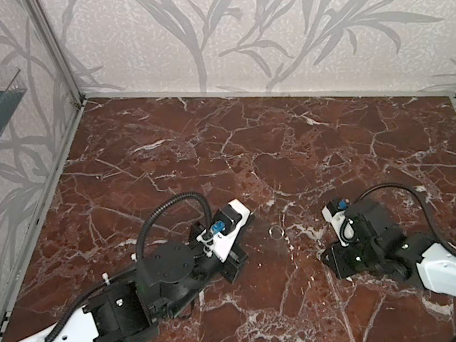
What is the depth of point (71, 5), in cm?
103.6
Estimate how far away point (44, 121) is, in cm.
110.8
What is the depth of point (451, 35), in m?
1.129
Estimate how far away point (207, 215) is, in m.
0.553
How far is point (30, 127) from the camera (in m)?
1.042
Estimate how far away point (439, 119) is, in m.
1.194
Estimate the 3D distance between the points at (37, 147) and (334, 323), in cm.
85.3
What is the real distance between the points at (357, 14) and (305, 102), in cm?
29.4
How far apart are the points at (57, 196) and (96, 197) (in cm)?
9.7
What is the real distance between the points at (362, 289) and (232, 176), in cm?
41.0
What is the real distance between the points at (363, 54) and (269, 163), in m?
0.426
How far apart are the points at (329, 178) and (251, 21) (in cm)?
46.7
